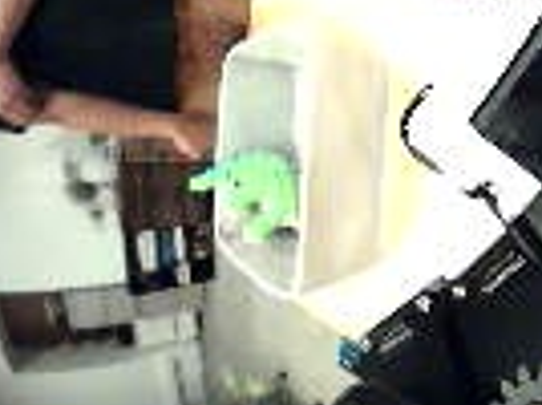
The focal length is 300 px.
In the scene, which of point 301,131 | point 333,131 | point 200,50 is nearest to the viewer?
point 333,131

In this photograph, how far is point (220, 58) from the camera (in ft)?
2.329

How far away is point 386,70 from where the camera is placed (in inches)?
14.81

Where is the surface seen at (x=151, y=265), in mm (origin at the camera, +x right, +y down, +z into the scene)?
(-1035, 577, 2714)

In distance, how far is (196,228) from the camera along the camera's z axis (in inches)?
113.98

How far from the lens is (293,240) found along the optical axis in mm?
563

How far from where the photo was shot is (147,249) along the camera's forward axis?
2661 millimetres

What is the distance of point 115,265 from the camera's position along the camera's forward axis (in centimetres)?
271.4

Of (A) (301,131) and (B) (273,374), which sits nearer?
(A) (301,131)

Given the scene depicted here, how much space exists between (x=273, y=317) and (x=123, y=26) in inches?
84.39

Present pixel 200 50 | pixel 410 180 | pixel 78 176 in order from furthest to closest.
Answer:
pixel 78 176 → pixel 200 50 → pixel 410 180

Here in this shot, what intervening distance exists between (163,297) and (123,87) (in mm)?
2818

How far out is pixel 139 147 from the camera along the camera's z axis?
2.276m

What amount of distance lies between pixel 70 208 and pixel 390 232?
266.2 centimetres

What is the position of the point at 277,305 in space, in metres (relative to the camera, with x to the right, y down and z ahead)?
(0.027, 0.731, 2.212)

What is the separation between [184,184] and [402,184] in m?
2.375

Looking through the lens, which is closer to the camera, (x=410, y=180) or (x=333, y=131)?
(x=333, y=131)

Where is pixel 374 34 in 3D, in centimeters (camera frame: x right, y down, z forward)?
(15.5, -25.3, 40.0)

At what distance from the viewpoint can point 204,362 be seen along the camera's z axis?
3.729 m

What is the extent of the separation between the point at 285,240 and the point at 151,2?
1.783ft

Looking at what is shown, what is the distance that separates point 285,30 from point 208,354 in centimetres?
393.8

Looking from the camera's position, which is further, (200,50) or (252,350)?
(252,350)

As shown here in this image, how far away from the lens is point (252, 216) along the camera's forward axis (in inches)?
22.86
